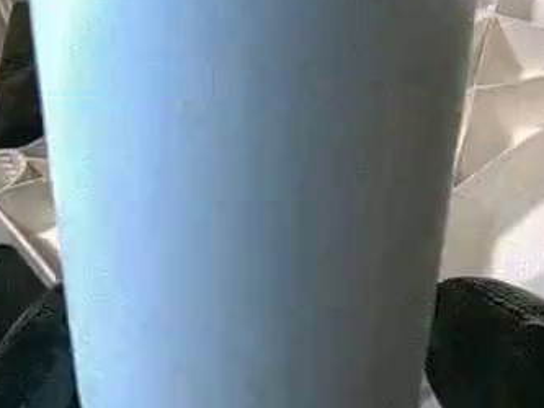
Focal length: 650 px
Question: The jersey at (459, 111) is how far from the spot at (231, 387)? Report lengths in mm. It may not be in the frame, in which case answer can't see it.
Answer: can't see it

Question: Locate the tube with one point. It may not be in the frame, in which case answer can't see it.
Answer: (255, 237)

